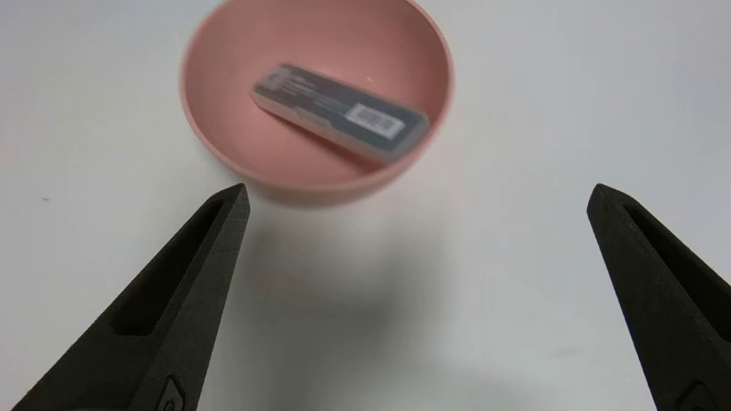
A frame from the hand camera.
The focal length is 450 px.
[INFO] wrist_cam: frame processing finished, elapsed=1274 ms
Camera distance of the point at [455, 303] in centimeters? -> approximately 27.6 centimeters
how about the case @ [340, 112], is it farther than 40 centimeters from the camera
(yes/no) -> no
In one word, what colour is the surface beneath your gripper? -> White
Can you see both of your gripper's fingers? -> Yes, one finger is visible at each side of the view.
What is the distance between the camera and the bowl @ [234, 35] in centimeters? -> approximately 28.8 centimeters
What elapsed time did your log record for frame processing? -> The log recorded an elapsed time of 1274 ms.
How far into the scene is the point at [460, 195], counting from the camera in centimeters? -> approximately 30.8 centimeters
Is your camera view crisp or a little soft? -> The view is a little soft, with slight blur on the objects.
